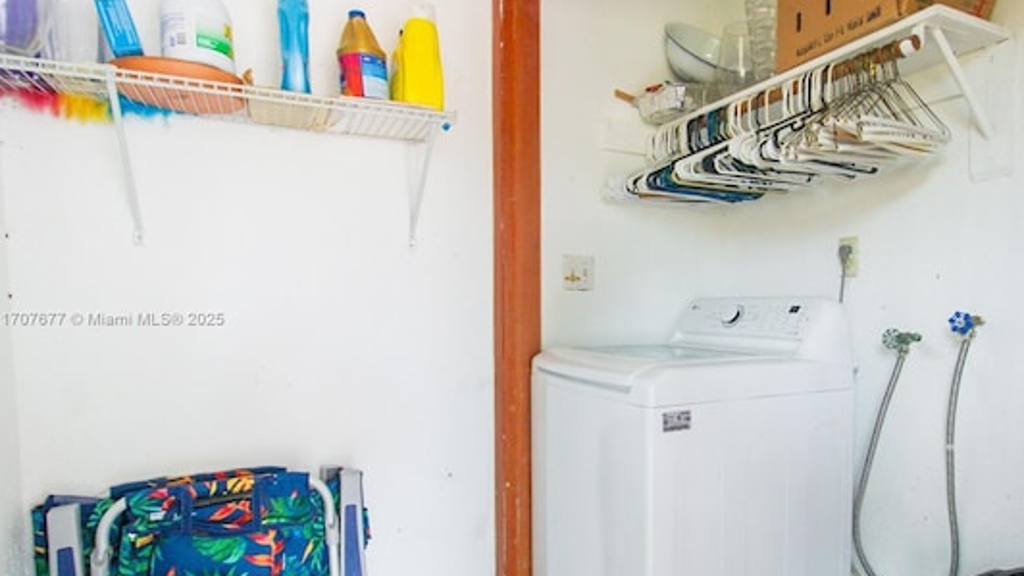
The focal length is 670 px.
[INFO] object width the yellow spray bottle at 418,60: 0.4 ft
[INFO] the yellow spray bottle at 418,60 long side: 0.9 ft
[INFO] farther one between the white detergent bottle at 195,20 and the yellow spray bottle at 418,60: the yellow spray bottle
